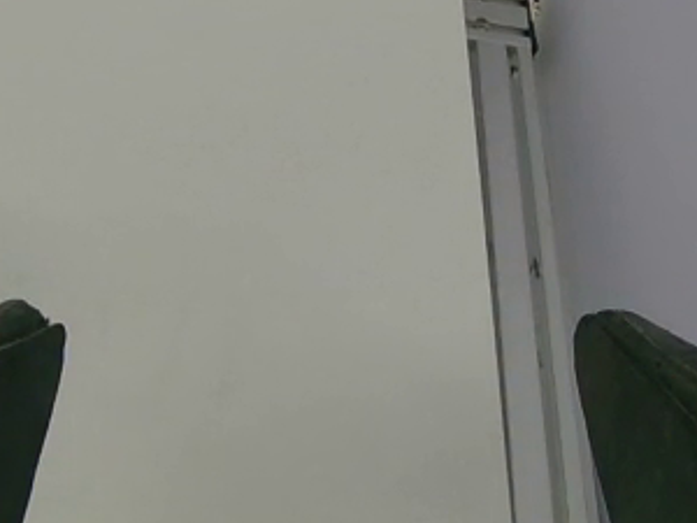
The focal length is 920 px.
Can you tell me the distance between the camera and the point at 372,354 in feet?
1.581

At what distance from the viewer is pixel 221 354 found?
1.520 ft

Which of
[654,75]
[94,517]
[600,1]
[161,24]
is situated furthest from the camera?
[600,1]

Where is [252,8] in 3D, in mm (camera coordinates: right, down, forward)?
(-62, -163, 579)

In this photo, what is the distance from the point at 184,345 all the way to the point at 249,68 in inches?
7.35

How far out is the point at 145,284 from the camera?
0.471 metres

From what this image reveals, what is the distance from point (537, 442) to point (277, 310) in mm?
156

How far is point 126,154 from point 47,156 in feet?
0.140

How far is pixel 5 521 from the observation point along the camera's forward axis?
128 millimetres

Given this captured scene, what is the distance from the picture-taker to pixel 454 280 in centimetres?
51.4

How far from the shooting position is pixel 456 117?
1.877 feet

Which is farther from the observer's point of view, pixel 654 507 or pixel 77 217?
pixel 77 217

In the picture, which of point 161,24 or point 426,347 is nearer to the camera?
point 426,347

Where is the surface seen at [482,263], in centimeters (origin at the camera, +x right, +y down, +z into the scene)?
(7.6, 0.1, 52.4)

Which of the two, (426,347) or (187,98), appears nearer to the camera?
(426,347)

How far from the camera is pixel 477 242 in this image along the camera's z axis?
531mm

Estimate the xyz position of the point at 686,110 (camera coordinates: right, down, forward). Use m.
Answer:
(0.181, -0.081, 0.487)

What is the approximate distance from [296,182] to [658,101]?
0.210 metres

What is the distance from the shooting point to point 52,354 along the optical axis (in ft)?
0.494

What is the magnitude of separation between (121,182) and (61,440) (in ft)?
0.477

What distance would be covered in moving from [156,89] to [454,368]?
0.773 feet

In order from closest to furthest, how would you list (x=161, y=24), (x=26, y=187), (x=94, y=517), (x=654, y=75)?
(x=94, y=517) → (x=26, y=187) → (x=654, y=75) → (x=161, y=24)

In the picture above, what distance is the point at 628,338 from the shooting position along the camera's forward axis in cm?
13.0
